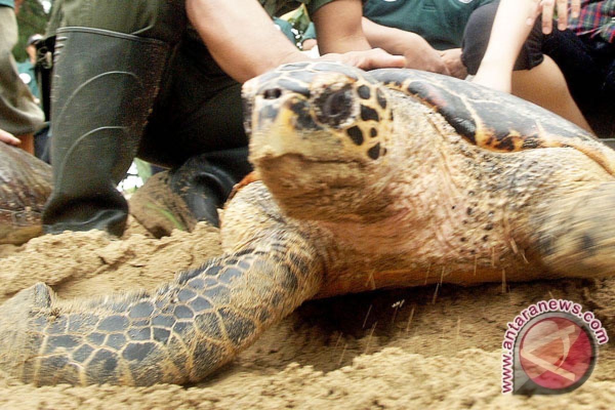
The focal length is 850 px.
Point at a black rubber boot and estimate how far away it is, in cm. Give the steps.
Location: (98, 123)
Opposite edges: (77, 230), (114, 33)
Size in the image = √((114 − 77)² + (230 − 33)²) = 200 px
Physical size ≈ 32.0 cm
Distance = focal length × physical size / size in the image = 850 × 32.0 / 200 = 136.0 cm
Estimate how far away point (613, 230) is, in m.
0.945
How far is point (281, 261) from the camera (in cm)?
104.4
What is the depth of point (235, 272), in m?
1.022
